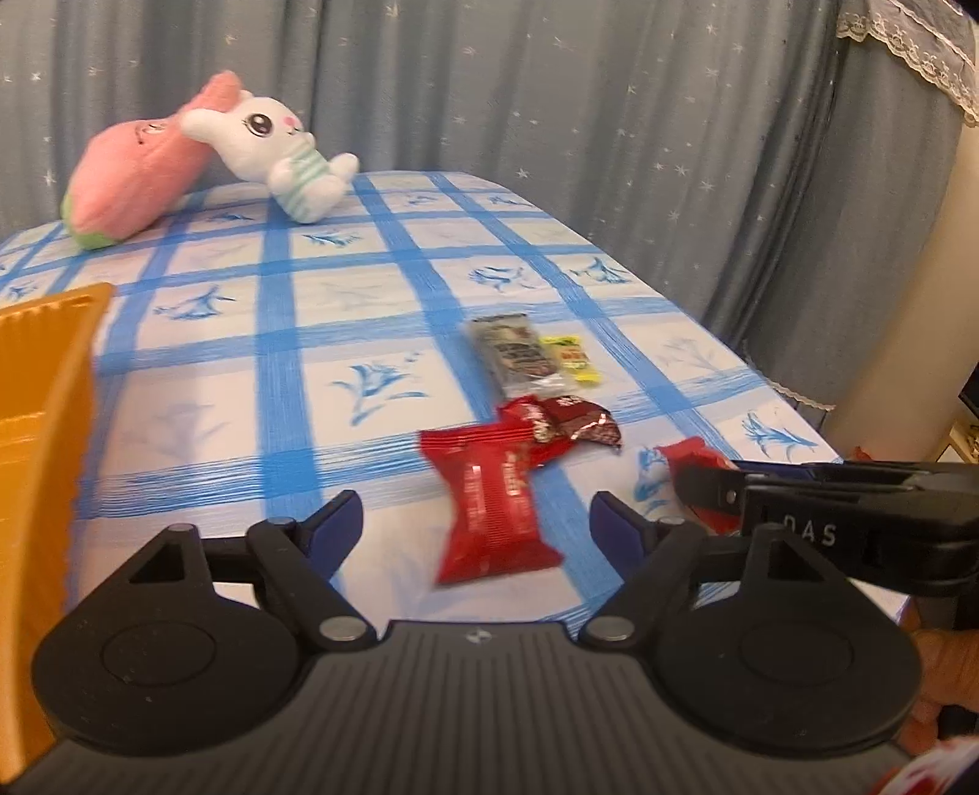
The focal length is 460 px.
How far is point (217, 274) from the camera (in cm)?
33.4
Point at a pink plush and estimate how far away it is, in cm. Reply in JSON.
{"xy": [134, 169], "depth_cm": 31.9}
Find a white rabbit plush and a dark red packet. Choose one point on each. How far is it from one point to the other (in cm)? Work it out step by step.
White rabbit plush: pixel (260, 139), depth: about 35.1 cm
Dark red packet: pixel (484, 462), depth: about 18.0 cm
Gap in the image plane: about 33.7 cm
Depth gap = 35.1 - 18.0 = 17.1 cm
Straight-line distance = sqrt(gap in the image plane^2 + depth gap^2) = sqrt(33.7^2 + 17.1^2) = 37.8 cm
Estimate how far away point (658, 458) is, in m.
0.241
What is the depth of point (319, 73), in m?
0.542
